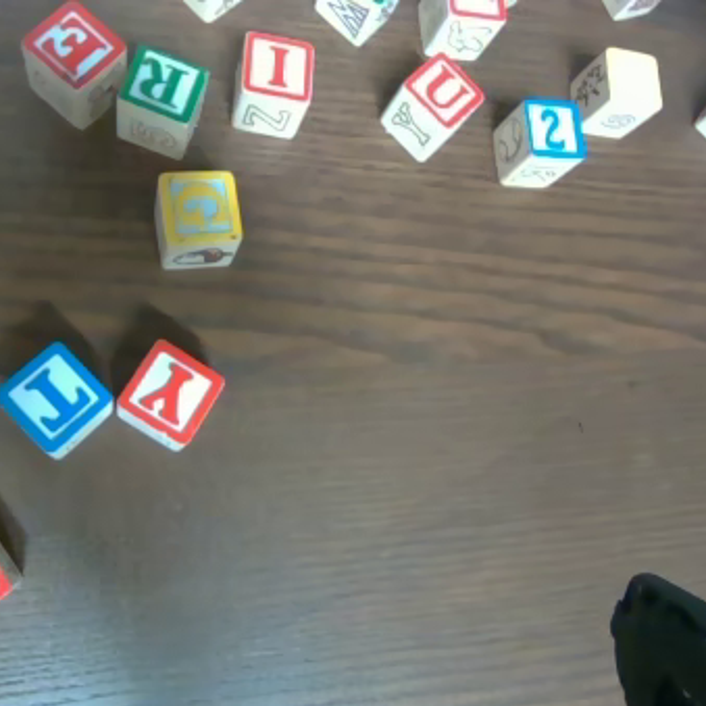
- Sideways move to line up with the blue block at column 55, row 396, please. (Unit: inches) Roughly is fine.
- 3 inches to the left
- how far ahead along the gripper direction is the blue block at column 55, row 396
(Unit: inches) Roughly is fine.
- approx. 6 inches
